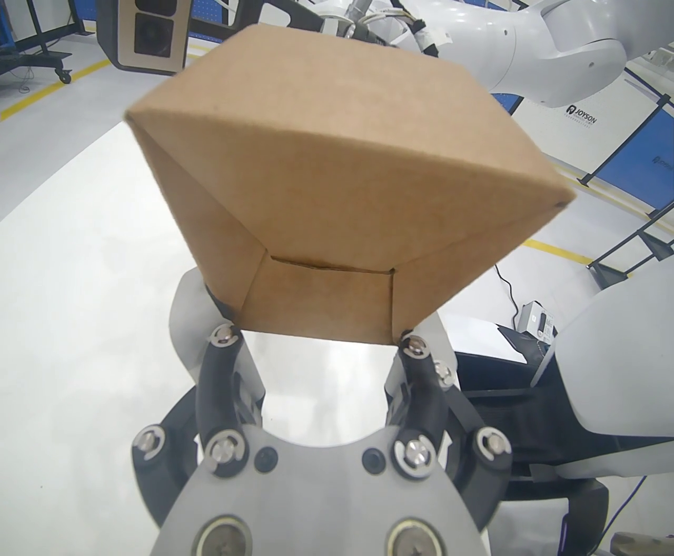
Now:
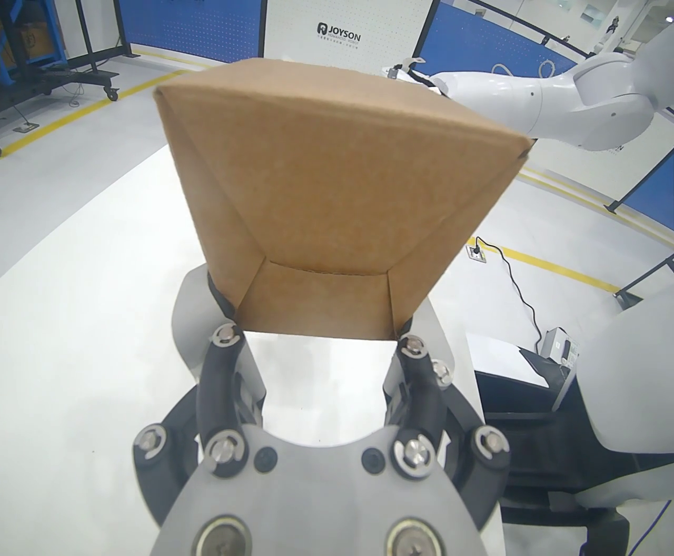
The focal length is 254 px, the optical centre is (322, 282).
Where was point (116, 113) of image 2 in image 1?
[70, 97]
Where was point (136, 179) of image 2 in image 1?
[76, 171]
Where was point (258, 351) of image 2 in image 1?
hidden
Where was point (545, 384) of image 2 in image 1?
[523, 360]
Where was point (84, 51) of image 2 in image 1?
[33, 32]
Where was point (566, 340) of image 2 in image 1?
[542, 313]
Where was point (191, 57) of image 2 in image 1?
hidden
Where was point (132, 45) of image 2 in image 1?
[85, 22]
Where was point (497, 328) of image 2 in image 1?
[476, 304]
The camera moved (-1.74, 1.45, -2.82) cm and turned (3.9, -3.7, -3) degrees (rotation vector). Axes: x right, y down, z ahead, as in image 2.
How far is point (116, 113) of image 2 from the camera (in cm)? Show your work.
Same point in image 1: (70, 97)
Lens distortion: too large to triangulate
Estimated depth ~ 168.0 cm
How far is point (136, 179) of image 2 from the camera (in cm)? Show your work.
Same point in image 1: (76, 171)
Lens distortion: too large to triangulate
Estimated depth ~ 40.3 cm
